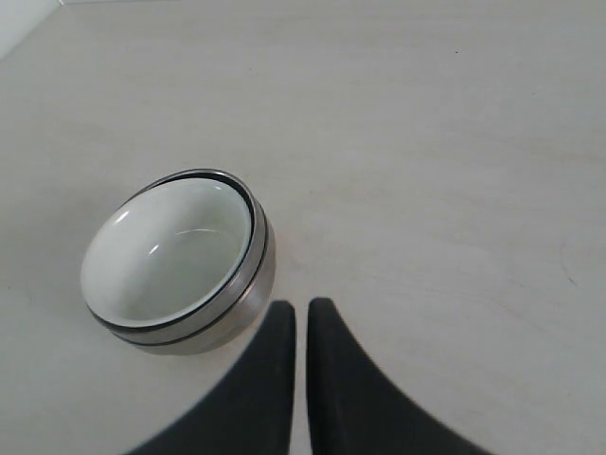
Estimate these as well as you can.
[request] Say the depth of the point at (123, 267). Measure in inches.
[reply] 14.2
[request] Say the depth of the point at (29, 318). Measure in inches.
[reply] 17.3
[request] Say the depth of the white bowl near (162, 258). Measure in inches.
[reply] 14.7
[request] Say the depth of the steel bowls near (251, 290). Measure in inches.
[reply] 12.6
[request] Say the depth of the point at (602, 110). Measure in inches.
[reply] 15.4
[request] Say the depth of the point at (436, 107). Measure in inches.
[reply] 17.7
